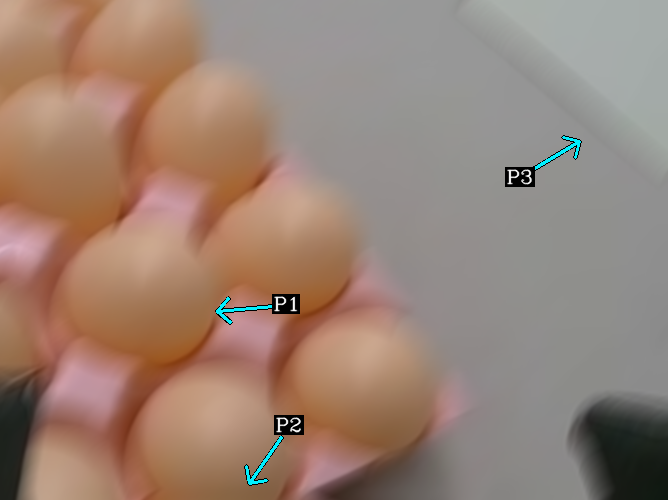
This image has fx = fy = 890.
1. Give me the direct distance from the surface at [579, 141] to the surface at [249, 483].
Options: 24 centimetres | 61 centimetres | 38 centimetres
24 centimetres
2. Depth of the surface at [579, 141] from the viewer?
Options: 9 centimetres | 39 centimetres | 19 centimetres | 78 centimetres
39 centimetres
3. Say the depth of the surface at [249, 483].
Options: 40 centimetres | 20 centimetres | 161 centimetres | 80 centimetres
20 centimetres
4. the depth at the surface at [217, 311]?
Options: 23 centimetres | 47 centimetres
23 centimetres
